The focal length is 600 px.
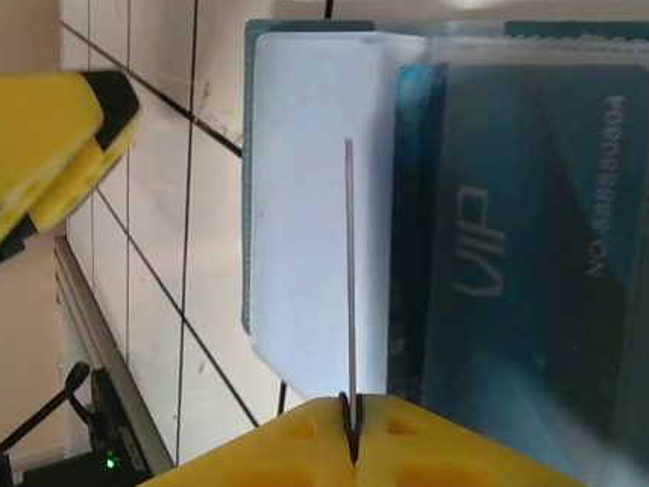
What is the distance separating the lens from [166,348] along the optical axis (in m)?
0.330

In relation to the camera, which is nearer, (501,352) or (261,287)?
(501,352)

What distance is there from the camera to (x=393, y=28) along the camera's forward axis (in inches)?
5.33

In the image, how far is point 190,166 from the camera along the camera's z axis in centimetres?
26.5

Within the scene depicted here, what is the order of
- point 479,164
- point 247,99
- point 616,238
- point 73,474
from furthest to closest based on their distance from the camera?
point 73,474 > point 247,99 > point 479,164 > point 616,238

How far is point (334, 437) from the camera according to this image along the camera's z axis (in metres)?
0.078

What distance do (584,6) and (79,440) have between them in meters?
0.659

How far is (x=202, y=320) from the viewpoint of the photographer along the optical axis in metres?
0.275

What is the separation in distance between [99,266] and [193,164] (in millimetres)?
235

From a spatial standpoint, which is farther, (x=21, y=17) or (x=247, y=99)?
(x=21, y=17)

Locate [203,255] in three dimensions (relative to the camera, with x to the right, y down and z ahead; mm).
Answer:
(-52, 5, 263)

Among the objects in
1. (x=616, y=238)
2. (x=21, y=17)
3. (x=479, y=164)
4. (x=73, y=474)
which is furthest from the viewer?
(x=21, y=17)

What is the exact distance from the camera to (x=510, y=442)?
10.6cm

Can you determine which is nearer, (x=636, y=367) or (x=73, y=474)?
(x=636, y=367)

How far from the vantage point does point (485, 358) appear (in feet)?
0.357

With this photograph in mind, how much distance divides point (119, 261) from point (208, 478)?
35.4cm

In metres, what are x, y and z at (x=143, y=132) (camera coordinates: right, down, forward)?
(-0.097, -0.059, 0.320)

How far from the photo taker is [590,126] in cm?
8.6

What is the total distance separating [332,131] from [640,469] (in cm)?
9.0

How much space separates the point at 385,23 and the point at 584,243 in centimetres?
7.7

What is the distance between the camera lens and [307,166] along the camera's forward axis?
0.151 m

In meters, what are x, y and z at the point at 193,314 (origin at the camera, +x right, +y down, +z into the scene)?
(-0.062, 0.033, 0.286)

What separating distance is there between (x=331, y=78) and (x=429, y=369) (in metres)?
0.069
